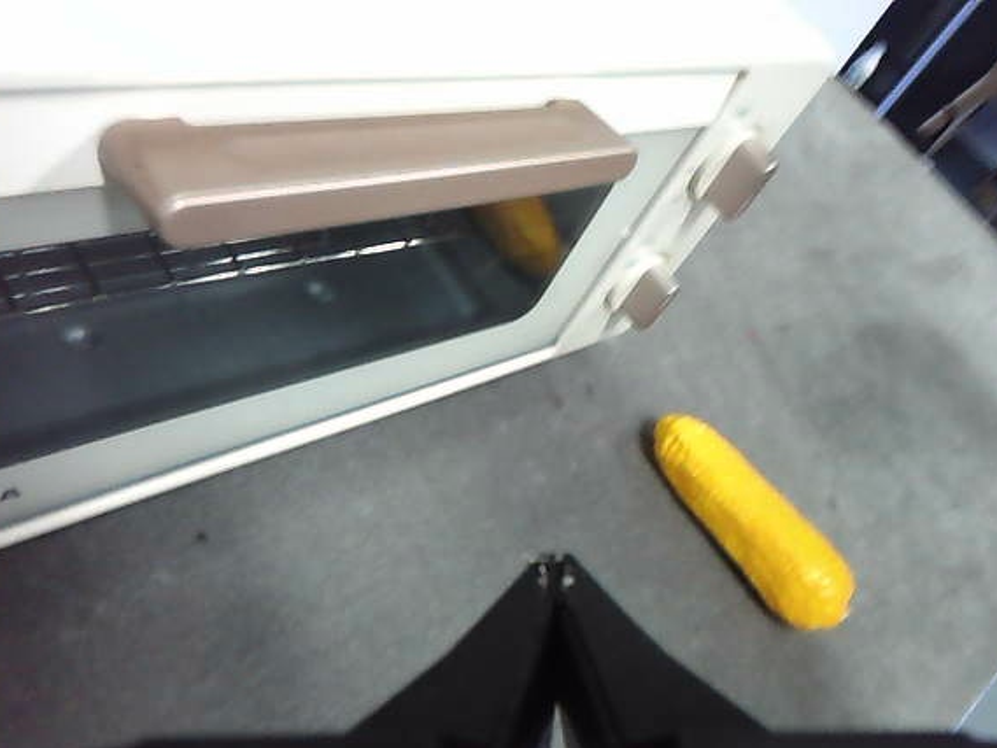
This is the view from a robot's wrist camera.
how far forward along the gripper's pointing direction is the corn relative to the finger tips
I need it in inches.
10.0
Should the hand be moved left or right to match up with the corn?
right
